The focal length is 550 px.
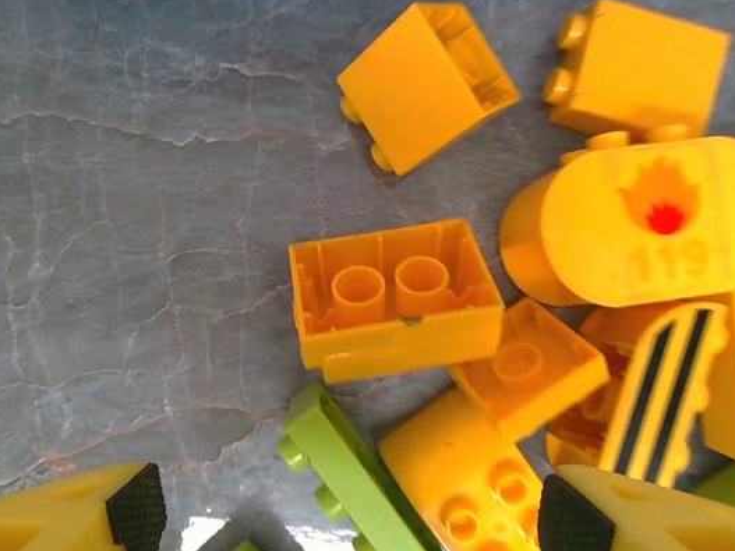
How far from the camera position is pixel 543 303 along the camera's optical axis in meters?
0.164

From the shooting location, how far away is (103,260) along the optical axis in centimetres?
15.3

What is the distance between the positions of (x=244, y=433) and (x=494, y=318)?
0.079m

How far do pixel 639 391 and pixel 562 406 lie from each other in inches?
0.73

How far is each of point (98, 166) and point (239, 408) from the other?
8.0 centimetres

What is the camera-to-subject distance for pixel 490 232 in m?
0.164

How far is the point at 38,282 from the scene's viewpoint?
0.152 metres

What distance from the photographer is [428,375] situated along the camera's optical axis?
162mm

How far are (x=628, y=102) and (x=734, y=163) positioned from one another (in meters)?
0.031

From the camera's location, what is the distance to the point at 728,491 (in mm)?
158

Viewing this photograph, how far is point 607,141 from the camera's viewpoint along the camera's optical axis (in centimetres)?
14.0

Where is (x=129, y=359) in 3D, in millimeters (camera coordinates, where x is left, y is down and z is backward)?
(69, 24, -154)

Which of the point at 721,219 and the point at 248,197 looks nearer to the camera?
the point at 721,219

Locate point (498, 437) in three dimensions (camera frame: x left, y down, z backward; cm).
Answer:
(-3.5, 4.3, -14.6)

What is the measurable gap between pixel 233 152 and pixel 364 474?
95mm

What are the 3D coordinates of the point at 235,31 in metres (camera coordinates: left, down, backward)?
(0.038, -0.070, -0.157)

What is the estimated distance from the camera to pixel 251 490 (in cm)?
15.8

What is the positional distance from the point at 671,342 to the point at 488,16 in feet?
0.342

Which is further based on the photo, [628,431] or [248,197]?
[248,197]

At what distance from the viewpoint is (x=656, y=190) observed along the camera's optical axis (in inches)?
5.33

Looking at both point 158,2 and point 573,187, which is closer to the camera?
point 573,187
